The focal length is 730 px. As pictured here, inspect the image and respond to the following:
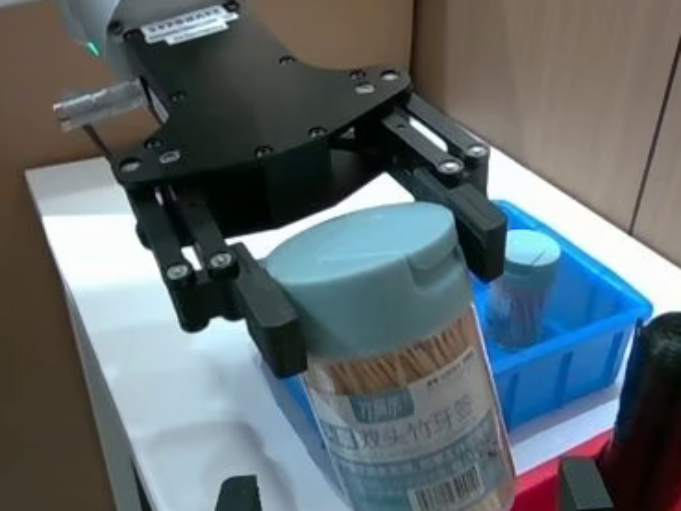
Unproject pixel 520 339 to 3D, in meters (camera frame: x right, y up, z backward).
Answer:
(0.135, -0.063, -0.537)

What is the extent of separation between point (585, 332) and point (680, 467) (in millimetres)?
137

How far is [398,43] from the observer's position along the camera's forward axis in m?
0.925

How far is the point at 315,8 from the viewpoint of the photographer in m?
0.851

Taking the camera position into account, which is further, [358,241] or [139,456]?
[139,456]

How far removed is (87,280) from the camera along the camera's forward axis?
62.7 centimetres

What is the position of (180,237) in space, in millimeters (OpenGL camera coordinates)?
(-41, 4, -190)

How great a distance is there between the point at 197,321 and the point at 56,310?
2.458 ft

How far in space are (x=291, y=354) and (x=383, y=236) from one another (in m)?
0.035

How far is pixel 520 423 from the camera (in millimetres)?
486

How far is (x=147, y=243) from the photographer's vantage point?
0.186 meters

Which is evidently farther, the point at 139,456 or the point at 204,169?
the point at 139,456

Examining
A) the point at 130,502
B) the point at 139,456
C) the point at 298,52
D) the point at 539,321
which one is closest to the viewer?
the point at 139,456

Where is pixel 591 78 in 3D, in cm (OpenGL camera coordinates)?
(24.4, 17.2, -69.2)

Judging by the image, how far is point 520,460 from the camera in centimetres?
46.5

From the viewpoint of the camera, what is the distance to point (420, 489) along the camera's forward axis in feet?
0.573

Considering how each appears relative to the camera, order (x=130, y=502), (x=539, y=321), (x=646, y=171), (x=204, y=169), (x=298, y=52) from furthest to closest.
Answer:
(x=130, y=502) > (x=298, y=52) > (x=646, y=171) > (x=539, y=321) > (x=204, y=169)

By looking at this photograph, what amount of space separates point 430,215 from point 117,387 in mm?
397

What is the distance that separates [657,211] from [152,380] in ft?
1.529

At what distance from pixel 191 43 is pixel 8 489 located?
89.8 cm

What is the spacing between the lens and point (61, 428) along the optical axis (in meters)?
0.955

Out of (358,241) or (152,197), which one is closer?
(358,241)

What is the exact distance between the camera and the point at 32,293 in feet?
2.757
